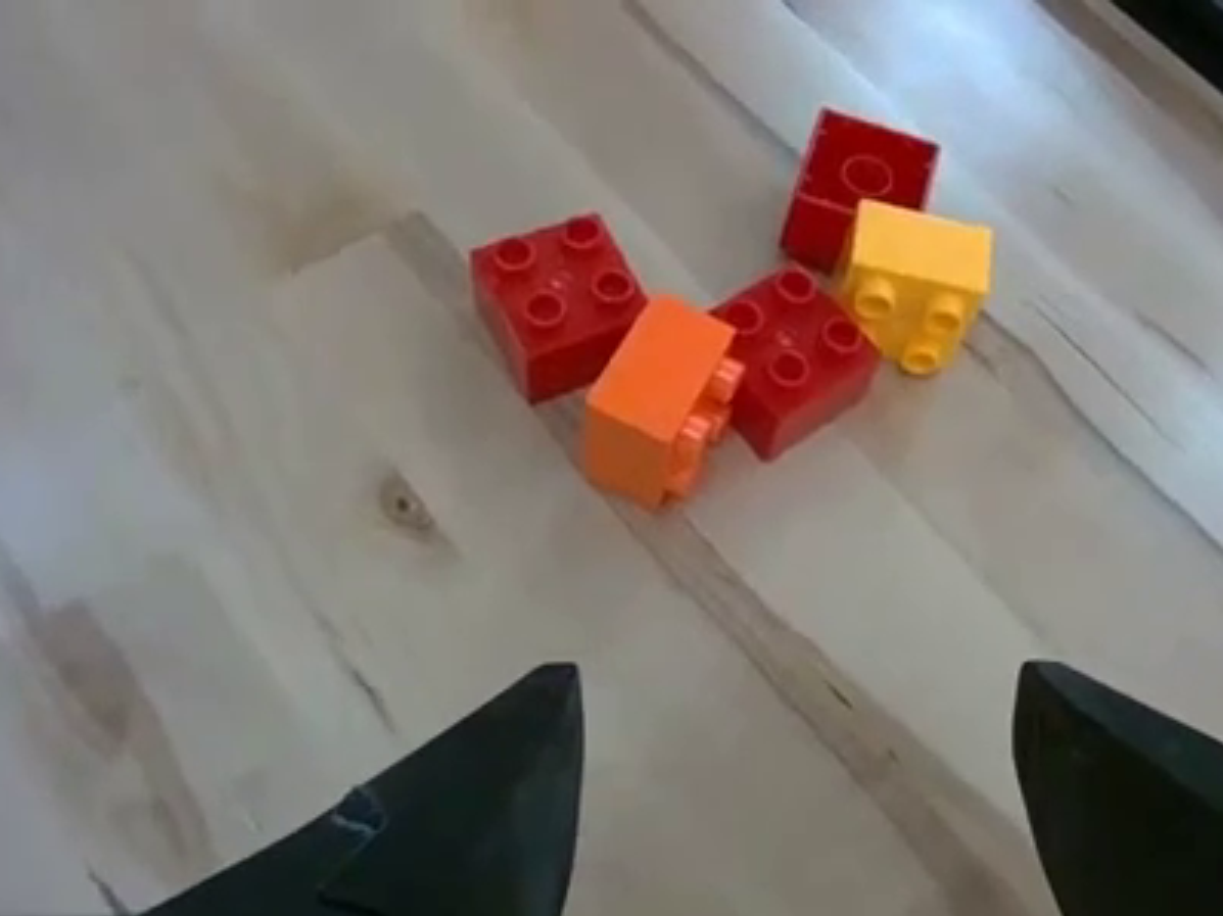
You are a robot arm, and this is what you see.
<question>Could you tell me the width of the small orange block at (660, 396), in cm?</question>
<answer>Approximately 2.7 centimetres.</answer>
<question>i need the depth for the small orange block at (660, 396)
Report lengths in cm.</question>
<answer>It's 19.9 centimetres away.</answer>
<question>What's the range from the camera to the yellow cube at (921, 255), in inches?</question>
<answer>Maybe 8.8 inches.</answer>
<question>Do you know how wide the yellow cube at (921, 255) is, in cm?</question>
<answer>It's about 3.2 centimetres across.</answer>
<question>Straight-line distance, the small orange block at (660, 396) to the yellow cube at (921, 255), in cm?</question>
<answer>The distance is about 7.1 centimetres.</answer>
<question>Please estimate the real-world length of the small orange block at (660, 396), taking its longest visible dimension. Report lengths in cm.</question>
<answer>It comes to about 4.3 centimetres.</answer>
